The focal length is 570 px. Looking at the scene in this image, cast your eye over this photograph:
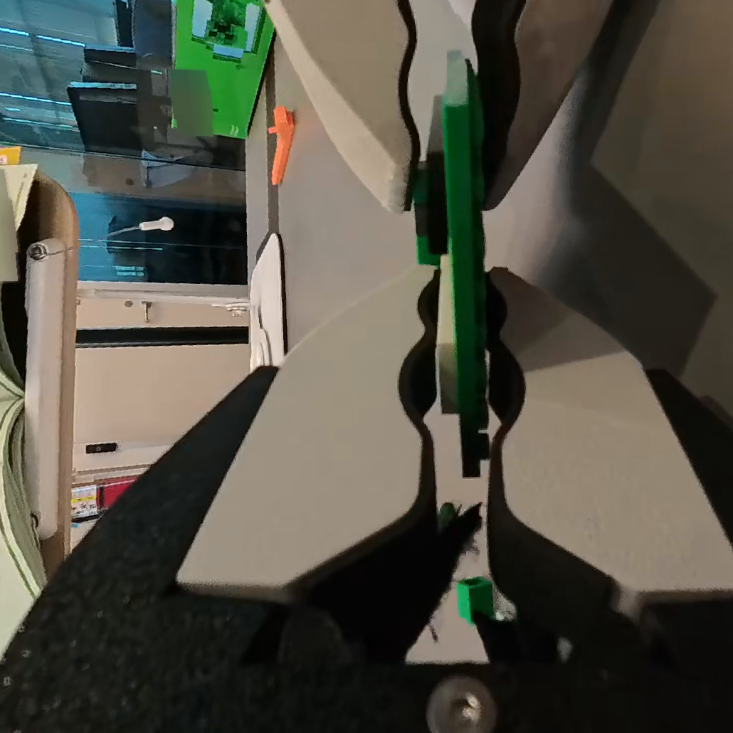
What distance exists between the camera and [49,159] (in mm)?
4007

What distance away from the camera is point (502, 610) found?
0.538ft

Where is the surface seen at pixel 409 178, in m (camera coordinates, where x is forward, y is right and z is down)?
(0.124, 0.010, -0.042)

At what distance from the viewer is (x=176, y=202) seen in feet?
12.996

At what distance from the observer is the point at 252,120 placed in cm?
63.0

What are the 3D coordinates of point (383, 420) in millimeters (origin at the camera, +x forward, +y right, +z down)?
(87, 3, 8)

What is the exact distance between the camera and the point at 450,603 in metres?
0.199

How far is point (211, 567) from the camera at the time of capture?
0.071m

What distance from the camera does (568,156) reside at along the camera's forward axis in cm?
12.8

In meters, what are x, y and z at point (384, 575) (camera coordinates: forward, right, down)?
(0.073, 0.003, 0.025)

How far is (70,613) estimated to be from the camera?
0.069 metres

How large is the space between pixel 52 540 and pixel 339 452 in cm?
45.1

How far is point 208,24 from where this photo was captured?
0.470 metres
